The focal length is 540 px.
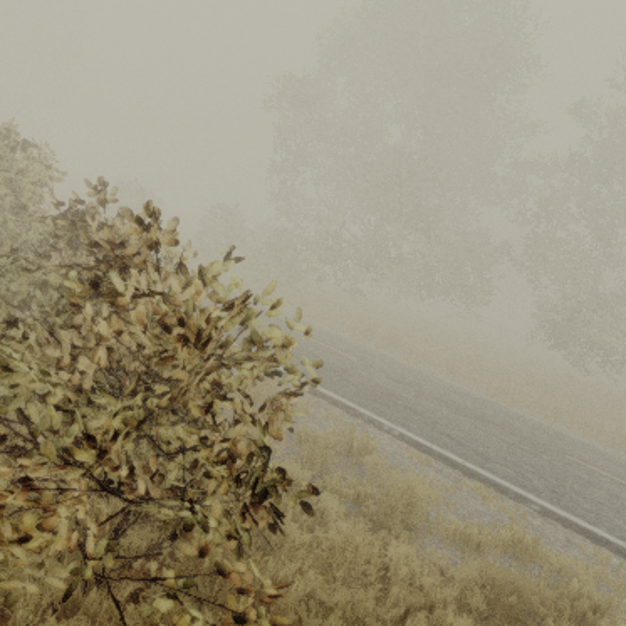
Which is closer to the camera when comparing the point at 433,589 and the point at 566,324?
the point at 433,589

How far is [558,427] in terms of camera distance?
17238mm

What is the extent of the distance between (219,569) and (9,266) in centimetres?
416

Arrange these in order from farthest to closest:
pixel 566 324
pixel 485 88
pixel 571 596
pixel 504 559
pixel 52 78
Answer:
pixel 52 78 > pixel 485 88 > pixel 566 324 > pixel 504 559 > pixel 571 596

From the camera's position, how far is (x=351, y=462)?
8.50 metres

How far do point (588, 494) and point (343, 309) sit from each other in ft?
53.3

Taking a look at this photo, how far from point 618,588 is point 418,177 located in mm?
19847

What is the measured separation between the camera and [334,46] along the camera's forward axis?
29425mm

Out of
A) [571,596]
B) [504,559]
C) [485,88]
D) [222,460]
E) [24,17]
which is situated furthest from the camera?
[24,17]

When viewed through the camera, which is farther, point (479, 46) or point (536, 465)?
point (479, 46)

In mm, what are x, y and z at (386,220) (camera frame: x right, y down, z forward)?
(3252, -4360, 24780)

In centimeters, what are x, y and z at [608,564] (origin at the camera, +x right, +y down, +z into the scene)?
(407, 346, 841)

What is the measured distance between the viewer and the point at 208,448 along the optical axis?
11.2 feet

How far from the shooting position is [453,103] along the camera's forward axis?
2578cm

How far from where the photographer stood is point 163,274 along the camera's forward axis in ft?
12.8

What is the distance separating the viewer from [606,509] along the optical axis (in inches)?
399

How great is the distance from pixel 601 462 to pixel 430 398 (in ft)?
13.0

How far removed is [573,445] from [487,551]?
7827mm

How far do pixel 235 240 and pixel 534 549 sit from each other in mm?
26984

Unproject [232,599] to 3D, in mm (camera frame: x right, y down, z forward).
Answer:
(-527, 1770, 3502)

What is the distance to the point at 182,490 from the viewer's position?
429 centimetres

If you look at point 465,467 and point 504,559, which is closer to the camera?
point 504,559

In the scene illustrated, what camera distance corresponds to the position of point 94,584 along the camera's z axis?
4.36 m
